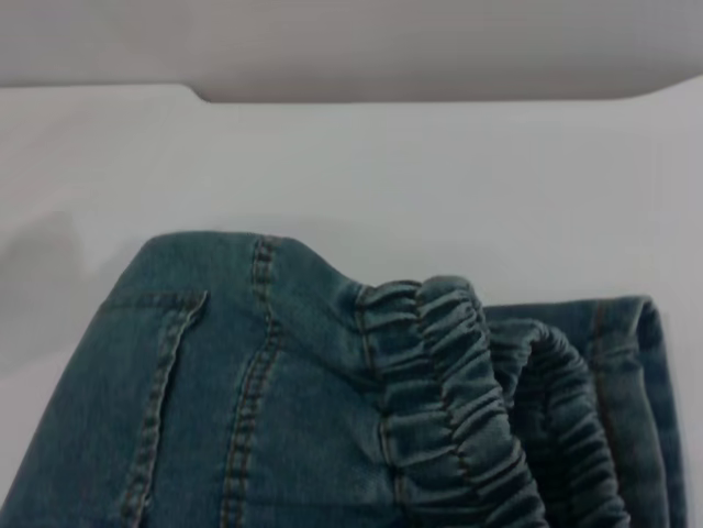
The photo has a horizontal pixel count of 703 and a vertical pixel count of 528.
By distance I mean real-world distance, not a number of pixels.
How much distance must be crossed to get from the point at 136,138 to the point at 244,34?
12.5 centimetres

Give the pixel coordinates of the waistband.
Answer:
(441,384)

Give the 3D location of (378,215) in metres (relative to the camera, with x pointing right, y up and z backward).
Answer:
(0.011, 0.029, -0.377)

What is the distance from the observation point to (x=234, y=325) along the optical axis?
30.0 cm

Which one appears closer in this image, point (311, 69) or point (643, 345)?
point (643, 345)

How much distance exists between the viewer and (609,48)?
374 mm

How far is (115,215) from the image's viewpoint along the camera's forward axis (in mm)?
465

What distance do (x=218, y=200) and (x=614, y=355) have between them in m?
0.268

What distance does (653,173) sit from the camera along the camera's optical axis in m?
0.330

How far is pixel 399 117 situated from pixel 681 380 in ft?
0.794

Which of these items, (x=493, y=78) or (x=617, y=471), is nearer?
(x=617, y=471)

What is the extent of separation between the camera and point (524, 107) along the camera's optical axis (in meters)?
0.396

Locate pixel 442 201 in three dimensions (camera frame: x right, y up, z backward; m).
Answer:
(0.046, 0.035, -0.366)

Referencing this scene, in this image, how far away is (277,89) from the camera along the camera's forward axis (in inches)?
20.04

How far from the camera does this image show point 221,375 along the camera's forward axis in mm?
287

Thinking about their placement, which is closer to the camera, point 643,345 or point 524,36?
point 643,345

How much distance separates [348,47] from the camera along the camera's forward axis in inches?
17.61

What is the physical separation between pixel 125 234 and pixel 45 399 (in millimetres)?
122
